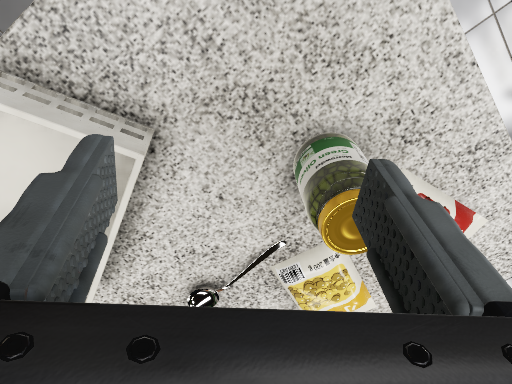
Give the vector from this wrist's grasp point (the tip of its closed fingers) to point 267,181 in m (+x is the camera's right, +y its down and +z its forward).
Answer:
(0.020, -0.008, 0.348)

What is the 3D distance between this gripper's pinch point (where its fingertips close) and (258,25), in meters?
0.299

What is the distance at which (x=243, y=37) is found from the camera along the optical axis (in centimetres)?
40.7

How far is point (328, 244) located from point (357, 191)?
60 mm

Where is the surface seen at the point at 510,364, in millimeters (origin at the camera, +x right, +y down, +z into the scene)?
(42, 28, 64)

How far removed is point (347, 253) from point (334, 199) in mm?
62

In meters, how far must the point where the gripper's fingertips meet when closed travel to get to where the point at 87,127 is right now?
0.293

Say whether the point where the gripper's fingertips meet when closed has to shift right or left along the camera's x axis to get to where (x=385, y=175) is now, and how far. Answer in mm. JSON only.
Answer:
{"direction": "right", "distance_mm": 51}

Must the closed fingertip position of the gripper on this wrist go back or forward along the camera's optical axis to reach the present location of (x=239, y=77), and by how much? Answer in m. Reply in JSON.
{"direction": "forward", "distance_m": 0.276}

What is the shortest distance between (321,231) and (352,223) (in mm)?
30

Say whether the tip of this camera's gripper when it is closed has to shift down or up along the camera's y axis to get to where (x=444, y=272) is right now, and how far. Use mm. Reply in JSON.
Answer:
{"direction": "down", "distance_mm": 25}

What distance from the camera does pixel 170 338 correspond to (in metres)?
0.060

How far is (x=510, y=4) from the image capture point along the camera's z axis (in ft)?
3.994

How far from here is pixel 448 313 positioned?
98mm

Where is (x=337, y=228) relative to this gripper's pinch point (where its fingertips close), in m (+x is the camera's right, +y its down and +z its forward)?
(0.083, 0.040, 0.224)

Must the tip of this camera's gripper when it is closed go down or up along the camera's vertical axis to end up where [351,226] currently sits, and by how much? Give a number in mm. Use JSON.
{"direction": "down", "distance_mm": 38}

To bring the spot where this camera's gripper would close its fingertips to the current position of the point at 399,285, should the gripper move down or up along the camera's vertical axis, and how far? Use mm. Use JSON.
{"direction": "down", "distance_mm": 34}

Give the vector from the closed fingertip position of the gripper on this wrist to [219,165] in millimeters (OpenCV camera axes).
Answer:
(-40, -28, 331)

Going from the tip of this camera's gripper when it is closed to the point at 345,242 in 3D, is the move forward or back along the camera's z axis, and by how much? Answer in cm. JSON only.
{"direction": "forward", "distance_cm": 23.4}

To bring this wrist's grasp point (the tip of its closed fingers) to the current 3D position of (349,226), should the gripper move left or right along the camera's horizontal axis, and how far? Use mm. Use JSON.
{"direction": "right", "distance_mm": 94}
